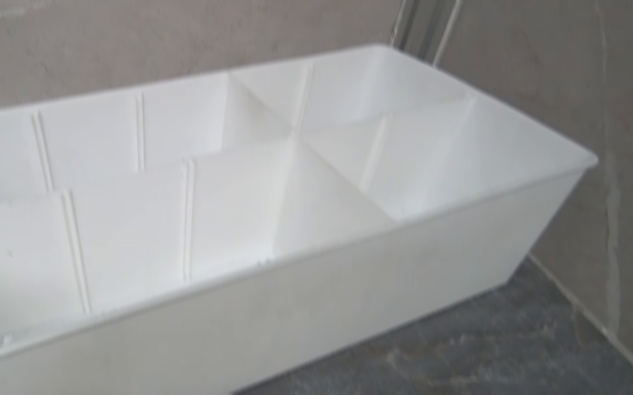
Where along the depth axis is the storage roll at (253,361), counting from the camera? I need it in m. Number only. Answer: 0.201
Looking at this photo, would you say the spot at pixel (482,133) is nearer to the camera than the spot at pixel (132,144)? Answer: nope
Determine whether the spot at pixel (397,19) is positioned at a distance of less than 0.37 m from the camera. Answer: nope
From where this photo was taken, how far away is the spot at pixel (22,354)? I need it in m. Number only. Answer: 0.118
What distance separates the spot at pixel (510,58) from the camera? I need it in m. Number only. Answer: 0.451
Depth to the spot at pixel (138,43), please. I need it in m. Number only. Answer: 0.414
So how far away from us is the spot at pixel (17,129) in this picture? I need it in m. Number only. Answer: 0.231
